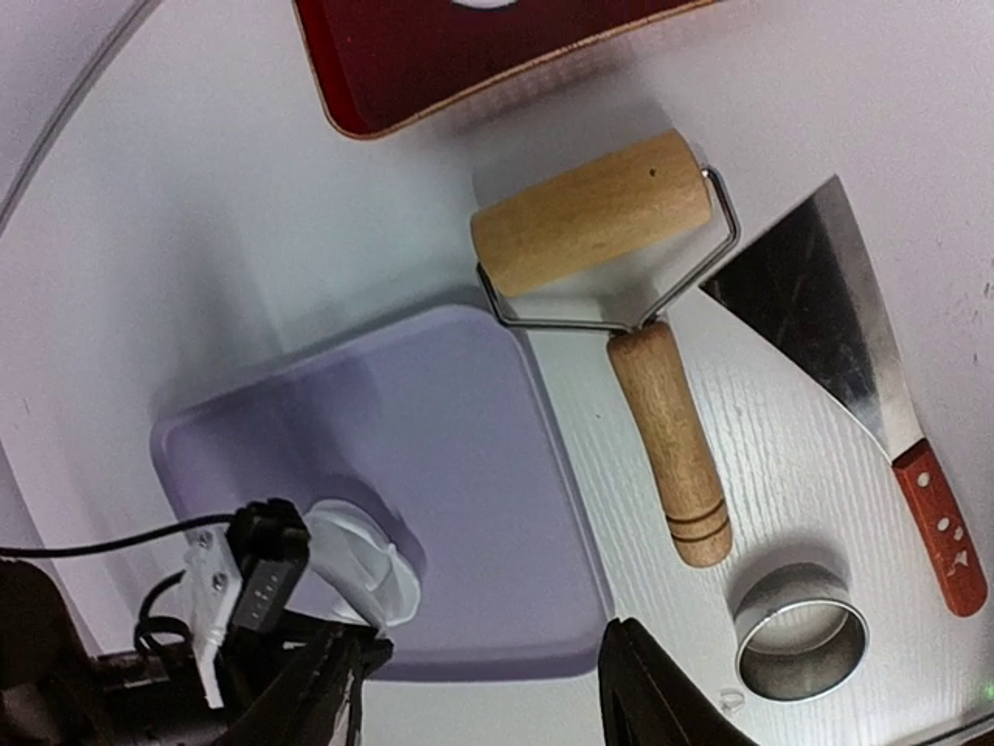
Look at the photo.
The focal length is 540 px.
- Moving the red tray at (x=395, y=61) horizontally to reach the red handle at (x=920, y=474): right or left?
- Right.
- Looking from the gripper camera, is the metal scraper at (x=802, y=286) or the wooden roller at (x=640, y=195) the one farther from the fingertips?
- The metal scraper.
- Picture-wise, does getting the wooden roller at (x=640, y=195) to the red handle at (x=920, y=474) require moving it down or up?
- Down.
- Down or up in the image: which way moves the gripper toward the red tray at (x=395, y=61)?
- Up.
